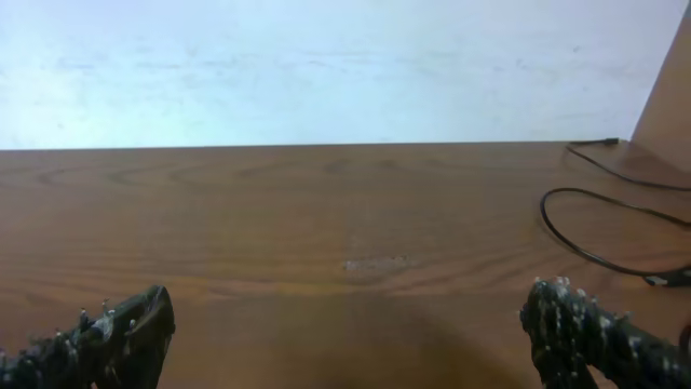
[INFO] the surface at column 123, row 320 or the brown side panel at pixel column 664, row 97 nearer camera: the surface at column 123, row 320
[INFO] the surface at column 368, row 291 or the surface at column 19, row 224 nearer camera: the surface at column 368, row 291
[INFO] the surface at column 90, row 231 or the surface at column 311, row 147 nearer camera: the surface at column 90, row 231
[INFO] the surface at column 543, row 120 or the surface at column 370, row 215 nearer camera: the surface at column 370, row 215
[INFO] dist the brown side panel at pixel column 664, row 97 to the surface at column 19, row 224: 97.0 centimetres
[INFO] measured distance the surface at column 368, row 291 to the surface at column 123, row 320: 28.5 centimetres
